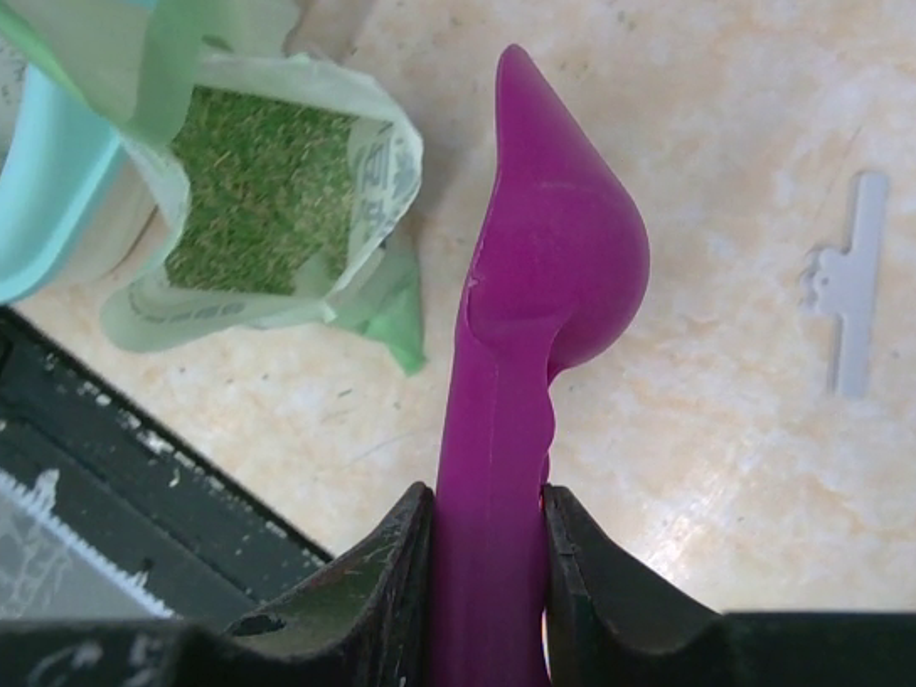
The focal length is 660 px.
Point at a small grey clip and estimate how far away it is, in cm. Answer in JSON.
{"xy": [841, 278], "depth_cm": 43.2}
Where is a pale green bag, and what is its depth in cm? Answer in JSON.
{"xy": [133, 59], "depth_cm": 22.4}
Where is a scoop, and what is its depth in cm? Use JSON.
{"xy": [556, 282], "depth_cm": 15.1}
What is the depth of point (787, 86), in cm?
44.4
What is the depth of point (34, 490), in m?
0.56
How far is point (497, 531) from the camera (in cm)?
12.2
